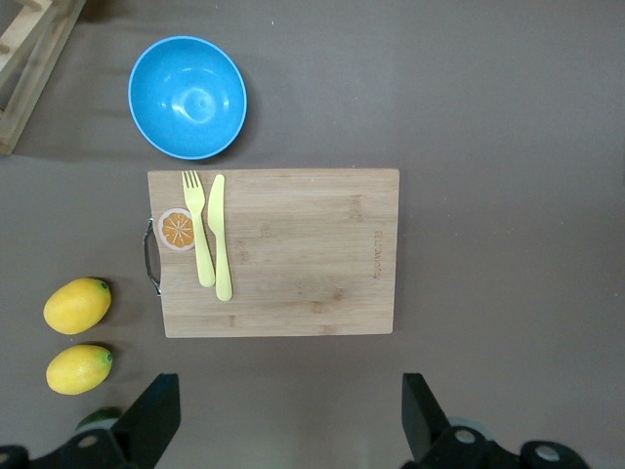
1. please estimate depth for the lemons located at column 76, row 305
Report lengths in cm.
About 48.2 cm from the camera.
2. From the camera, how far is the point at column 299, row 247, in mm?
515 mm from the camera.
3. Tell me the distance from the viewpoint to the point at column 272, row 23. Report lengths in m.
That's 0.463 m.
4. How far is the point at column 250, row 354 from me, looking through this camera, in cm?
Around 56.2 cm.
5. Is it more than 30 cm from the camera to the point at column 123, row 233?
Yes
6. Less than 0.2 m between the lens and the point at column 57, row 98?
No
